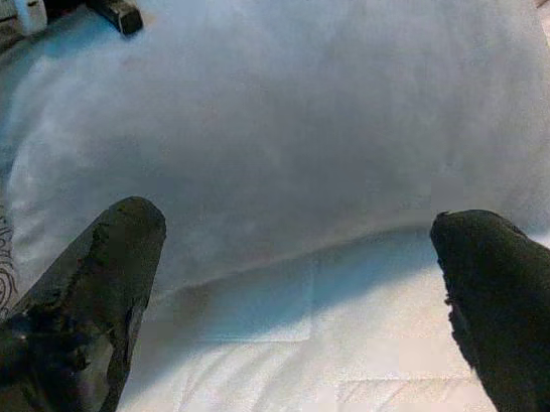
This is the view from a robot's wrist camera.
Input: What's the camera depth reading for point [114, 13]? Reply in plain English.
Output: Depth: 18.6 centimeters.
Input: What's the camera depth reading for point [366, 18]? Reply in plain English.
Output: Depth: 20.2 centimeters.
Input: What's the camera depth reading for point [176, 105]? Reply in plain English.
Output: Depth: 19.7 centimeters.
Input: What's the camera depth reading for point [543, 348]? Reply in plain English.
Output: Depth: 6.3 centimeters.
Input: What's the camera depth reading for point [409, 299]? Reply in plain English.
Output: Depth: 30.1 centimeters.
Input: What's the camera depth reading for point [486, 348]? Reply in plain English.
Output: Depth: 7.9 centimeters.
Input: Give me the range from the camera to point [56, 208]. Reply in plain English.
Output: 21.0 centimeters or so.
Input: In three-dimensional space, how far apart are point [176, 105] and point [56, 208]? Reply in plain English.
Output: Just about 8.4 centimeters.
